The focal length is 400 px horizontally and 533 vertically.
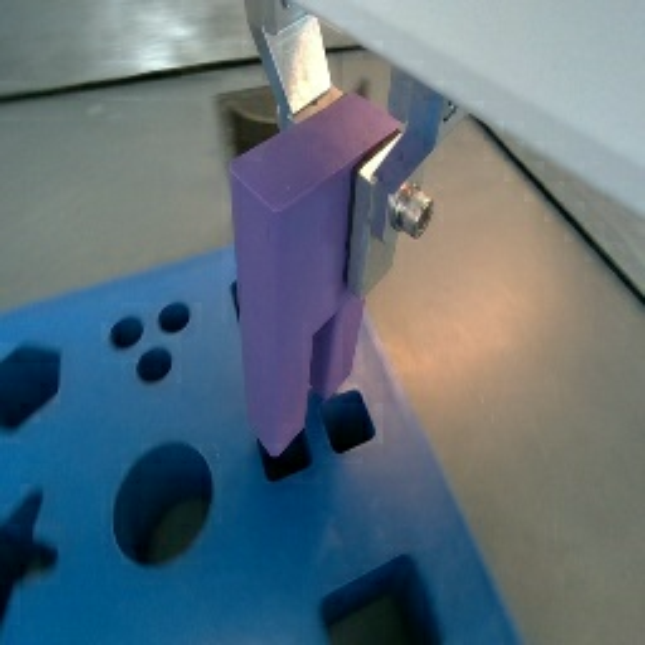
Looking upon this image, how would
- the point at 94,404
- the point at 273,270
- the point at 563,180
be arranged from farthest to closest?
the point at 563,180 > the point at 94,404 > the point at 273,270

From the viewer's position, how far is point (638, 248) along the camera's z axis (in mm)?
323

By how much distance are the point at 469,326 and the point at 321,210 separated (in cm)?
21.7

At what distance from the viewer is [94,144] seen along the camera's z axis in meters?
0.417

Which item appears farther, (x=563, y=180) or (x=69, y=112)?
(x=69, y=112)

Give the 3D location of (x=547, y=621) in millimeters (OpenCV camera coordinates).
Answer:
(119, 113, 200)

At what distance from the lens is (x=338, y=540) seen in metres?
0.169

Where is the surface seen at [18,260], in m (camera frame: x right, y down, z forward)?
(-0.246, -0.040, 0.324)

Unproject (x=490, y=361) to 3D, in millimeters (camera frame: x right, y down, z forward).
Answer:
(126, 20, 283)

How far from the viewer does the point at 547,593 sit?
0.206 meters

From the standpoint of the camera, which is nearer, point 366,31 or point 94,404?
point 366,31

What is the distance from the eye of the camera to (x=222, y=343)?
0.221 meters

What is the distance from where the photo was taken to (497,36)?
63mm

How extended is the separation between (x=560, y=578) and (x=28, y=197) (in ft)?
1.549

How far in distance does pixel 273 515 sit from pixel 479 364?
179mm

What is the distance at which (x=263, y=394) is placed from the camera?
155mm

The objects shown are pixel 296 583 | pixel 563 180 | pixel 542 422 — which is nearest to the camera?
pixel 296 583

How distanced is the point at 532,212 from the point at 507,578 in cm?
26.7

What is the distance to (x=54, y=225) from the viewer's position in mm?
348

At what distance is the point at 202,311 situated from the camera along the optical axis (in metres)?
0.233

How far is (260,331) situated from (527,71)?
0.096 meters

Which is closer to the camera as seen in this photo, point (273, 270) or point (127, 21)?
point (273, 270)

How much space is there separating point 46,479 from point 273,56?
0.169m
